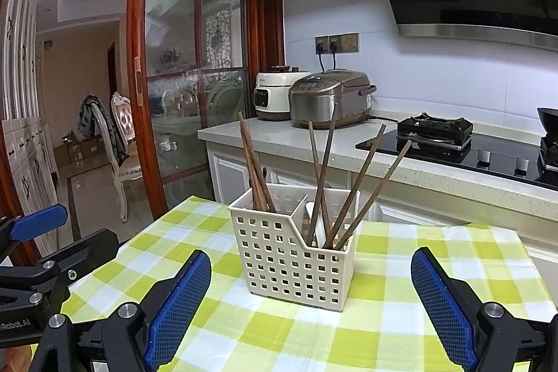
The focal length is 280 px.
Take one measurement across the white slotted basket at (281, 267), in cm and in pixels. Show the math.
Actual size: about 16.1 cm
Opposite edges: (283, 299), (297, 185)
Size in pixels = sqrt((297 - 283)^2 + (299 - 185)^2) = 115 px
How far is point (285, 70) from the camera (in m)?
1.24
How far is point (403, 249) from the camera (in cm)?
47.2
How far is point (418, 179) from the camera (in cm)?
58.8
